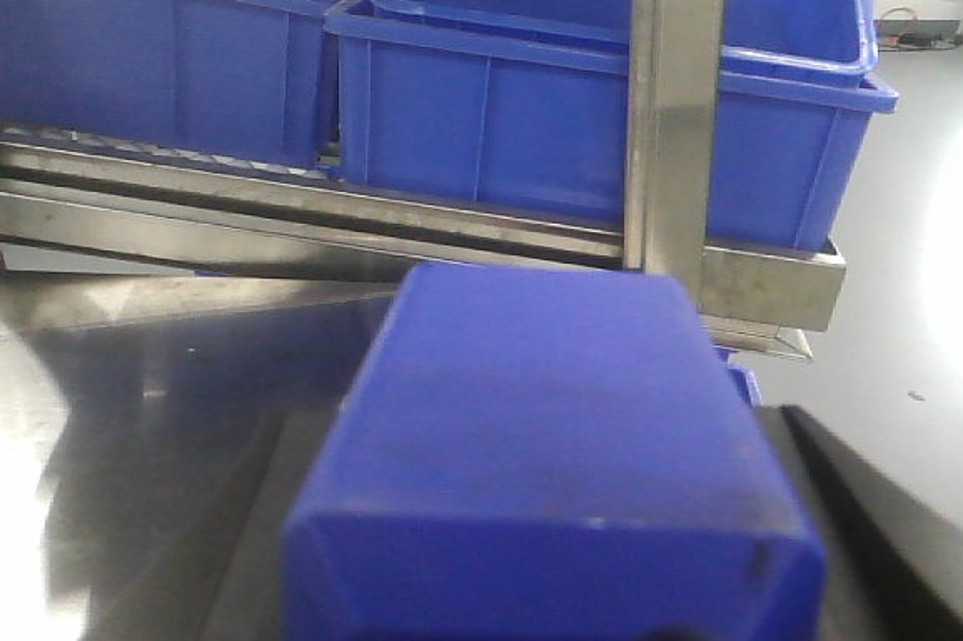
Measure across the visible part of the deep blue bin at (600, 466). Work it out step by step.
Real size: about 4.2 cm
Edge pixels: (314, 466), (778, 466)
Size in the image = 778 - 314 = 464 px
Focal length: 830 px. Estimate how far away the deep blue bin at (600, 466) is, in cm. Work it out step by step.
Distance = focal length * real size / size in the image = 830 * 4.2 / 464 = 7.5 cm
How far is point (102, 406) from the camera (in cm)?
52.8
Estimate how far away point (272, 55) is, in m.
0.75
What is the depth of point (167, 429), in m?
0.51
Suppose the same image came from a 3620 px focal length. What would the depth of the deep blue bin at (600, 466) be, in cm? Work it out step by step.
Distance = focal length * real size / size in the image = 3620 * 4.2 / 464 = 32.8 cm
